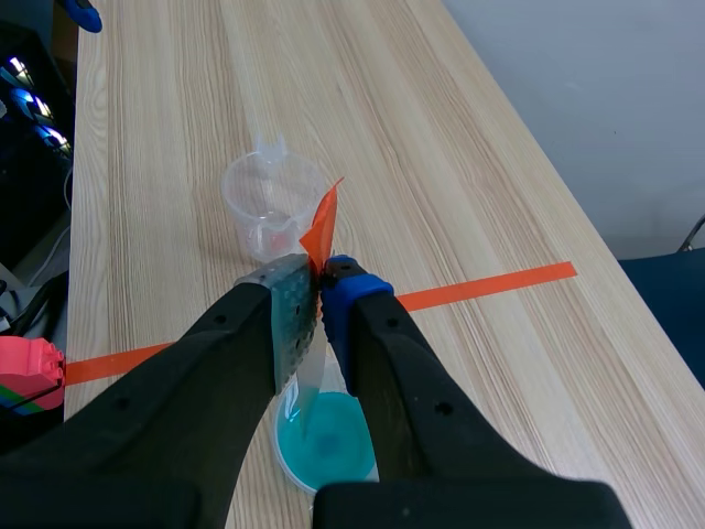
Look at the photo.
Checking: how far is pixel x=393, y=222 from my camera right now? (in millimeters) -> 505 mm
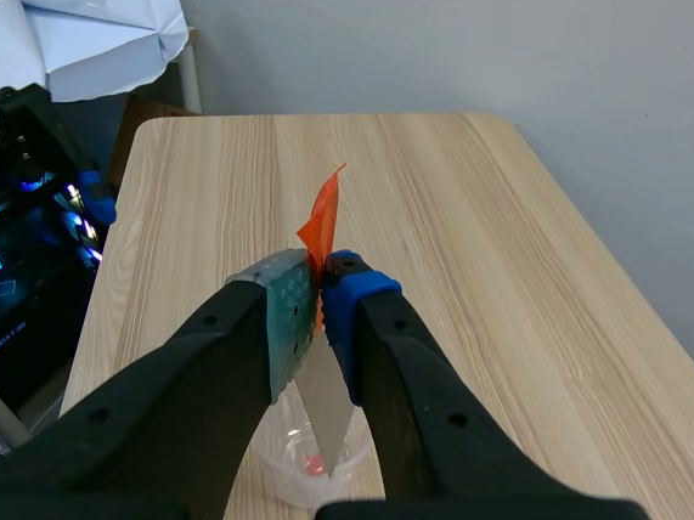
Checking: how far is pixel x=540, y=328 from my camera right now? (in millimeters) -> 487 mm
